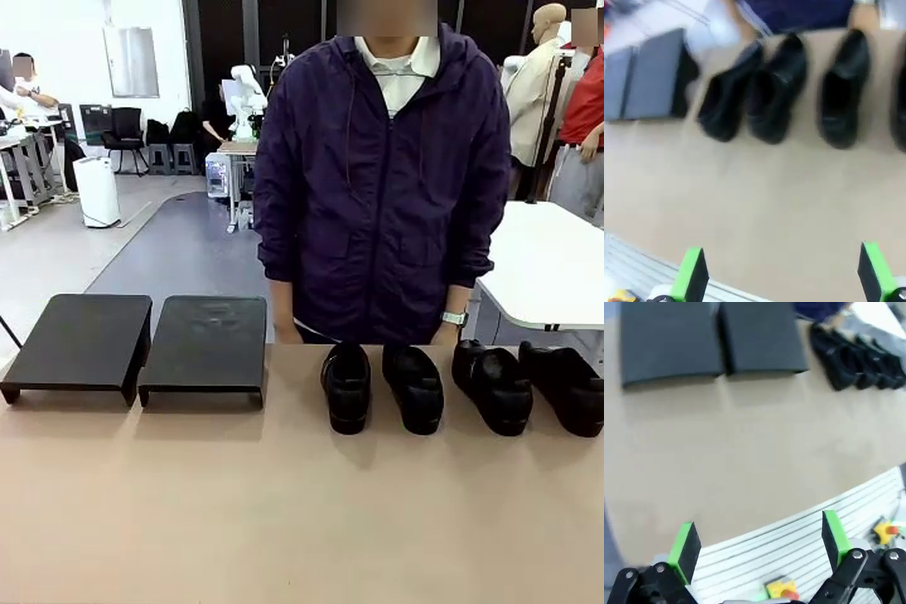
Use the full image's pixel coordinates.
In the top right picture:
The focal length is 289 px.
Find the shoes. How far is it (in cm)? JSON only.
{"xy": [843, 87], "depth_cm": 48.9}
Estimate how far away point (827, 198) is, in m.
0.51
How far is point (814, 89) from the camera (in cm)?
59.2
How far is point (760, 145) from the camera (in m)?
0.61
